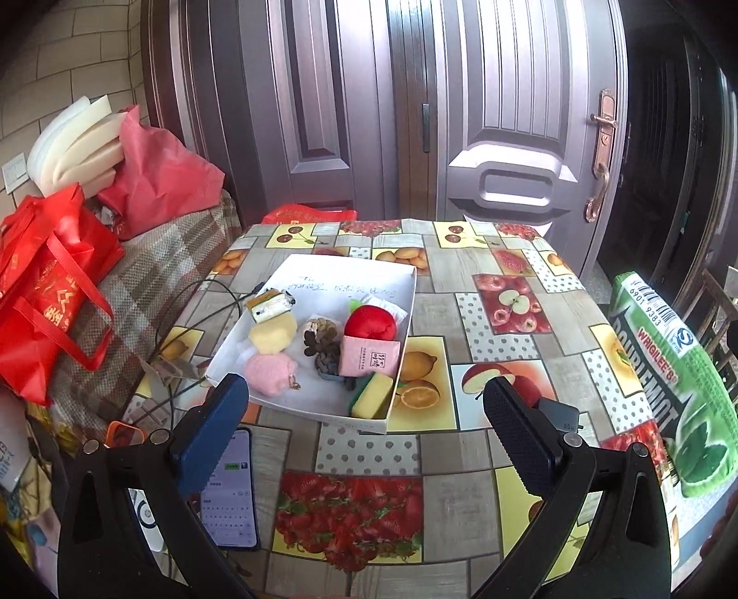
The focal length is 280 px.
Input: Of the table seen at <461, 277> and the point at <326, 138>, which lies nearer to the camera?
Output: For the table seen at <461, 277> versus the point at <326, 138>, closer to the camera is the table seen at <461, 277>.
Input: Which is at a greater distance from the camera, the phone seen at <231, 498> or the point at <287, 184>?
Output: Of the phone seen at <231, 498> and the point at <287, 184>, the camera is farther from the point at <287, 184>.
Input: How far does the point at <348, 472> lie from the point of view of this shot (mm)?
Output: Measured from the camera, the point at <348, 472> is 278 mm away.
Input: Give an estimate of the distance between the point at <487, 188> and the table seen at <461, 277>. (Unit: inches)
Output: The segment joining the point at <487, 188> and the table seen at <461, 277> has a length of 21.0 in.
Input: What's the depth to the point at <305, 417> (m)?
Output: From where the picture was taken, the point at <305, 417> is about 0.335 m away.
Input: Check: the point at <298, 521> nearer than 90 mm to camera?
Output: no
